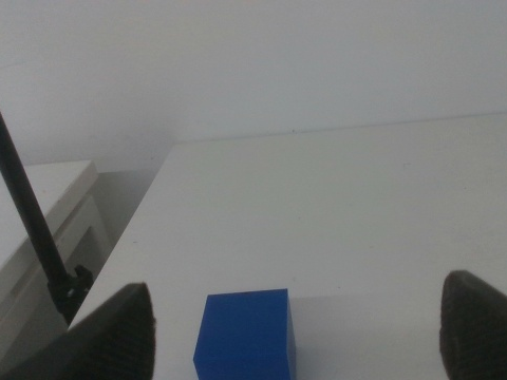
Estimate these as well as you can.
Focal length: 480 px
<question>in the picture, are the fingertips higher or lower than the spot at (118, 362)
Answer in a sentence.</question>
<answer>In the picture, the fingertips appear higher than the spot at (118, 362).</answer>
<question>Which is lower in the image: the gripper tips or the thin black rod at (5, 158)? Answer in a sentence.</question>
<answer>In the image, the gripper tips appear lower than the thin black rod at (5, 158).</answer>
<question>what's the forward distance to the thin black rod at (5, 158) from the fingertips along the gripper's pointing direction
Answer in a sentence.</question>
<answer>The gripper's remaining advance to be level with the thin black rod at (5, 158) is 12.3 in.</answer>
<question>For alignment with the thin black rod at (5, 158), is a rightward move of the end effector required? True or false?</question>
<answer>false</answer>
